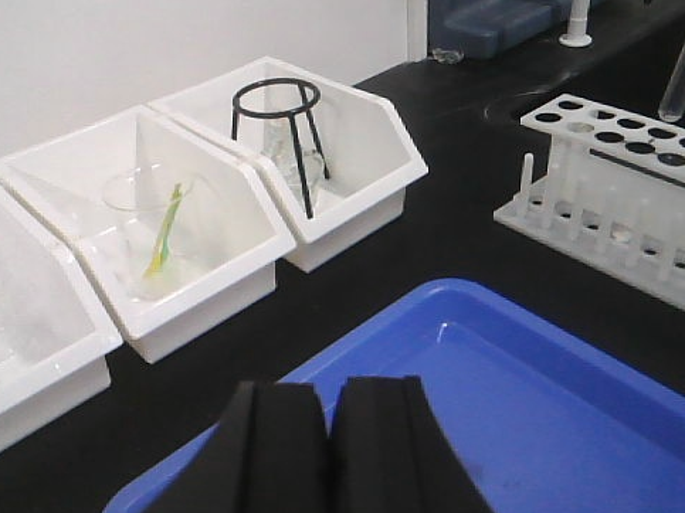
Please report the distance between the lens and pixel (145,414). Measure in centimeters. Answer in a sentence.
Pixel (145,414) has a depth from the camera of 52 centimeters.
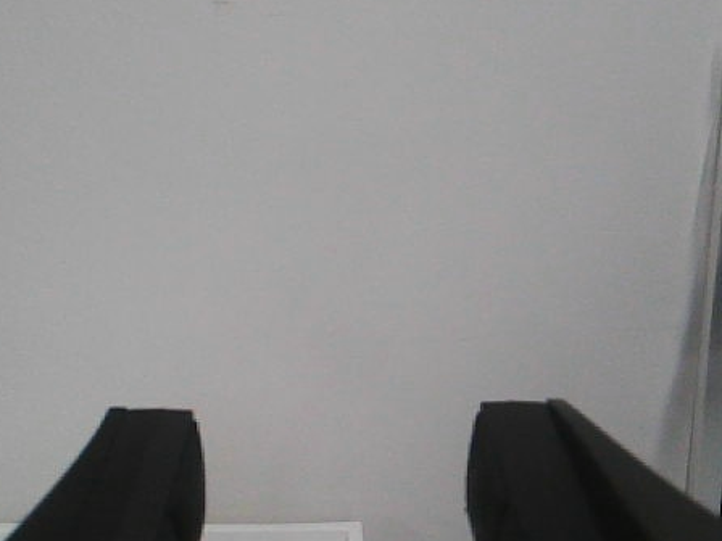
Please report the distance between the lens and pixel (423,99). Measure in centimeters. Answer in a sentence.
Pixel (423,99) has a depth from the camera of 65 centimeters.
